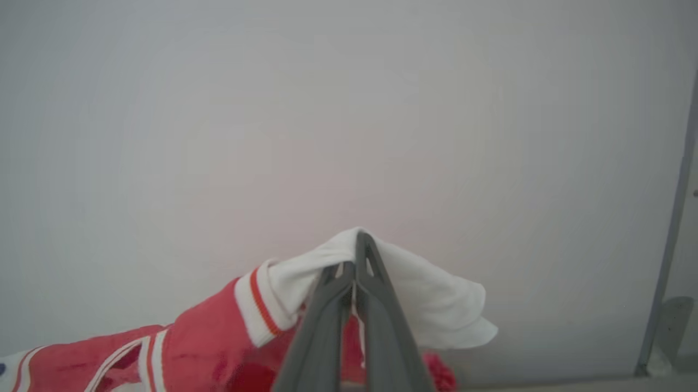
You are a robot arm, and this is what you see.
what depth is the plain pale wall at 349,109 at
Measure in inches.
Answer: About 11.8 inches from the camera.
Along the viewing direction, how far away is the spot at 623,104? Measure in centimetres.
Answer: It's 25.6 centimetres away.
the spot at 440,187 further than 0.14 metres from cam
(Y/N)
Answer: Y
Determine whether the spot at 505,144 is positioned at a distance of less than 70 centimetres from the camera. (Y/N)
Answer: Y
